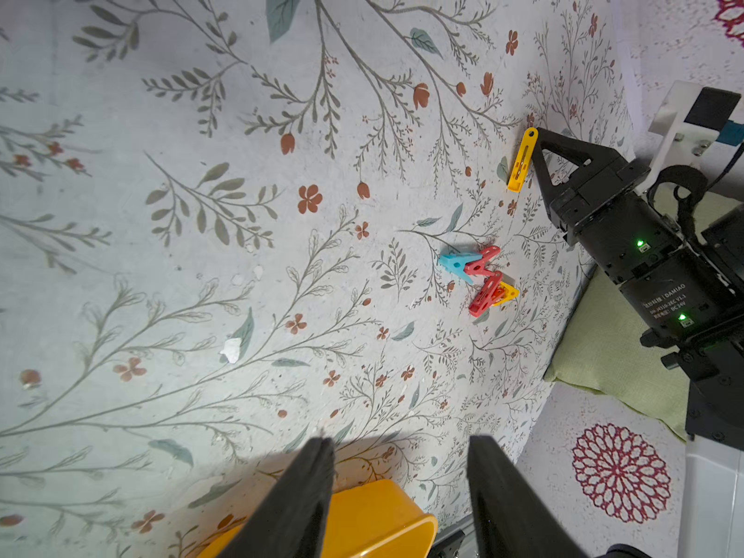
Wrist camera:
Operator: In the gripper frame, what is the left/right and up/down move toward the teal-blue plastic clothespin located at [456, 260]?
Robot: 1.7 inches right / 1.1 inches down
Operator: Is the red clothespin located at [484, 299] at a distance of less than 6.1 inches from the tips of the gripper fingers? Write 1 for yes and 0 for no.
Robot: 0
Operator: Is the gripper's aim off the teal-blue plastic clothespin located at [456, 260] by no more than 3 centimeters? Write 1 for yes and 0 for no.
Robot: 0
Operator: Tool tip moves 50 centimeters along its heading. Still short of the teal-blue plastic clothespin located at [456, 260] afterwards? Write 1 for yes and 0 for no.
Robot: 0
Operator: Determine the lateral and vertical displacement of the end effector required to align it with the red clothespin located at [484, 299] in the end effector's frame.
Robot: 3.3 inches right / 3.6 inches down
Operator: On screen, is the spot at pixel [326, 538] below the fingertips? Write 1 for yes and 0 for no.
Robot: 1
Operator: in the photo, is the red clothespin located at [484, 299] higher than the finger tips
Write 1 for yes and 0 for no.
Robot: 1
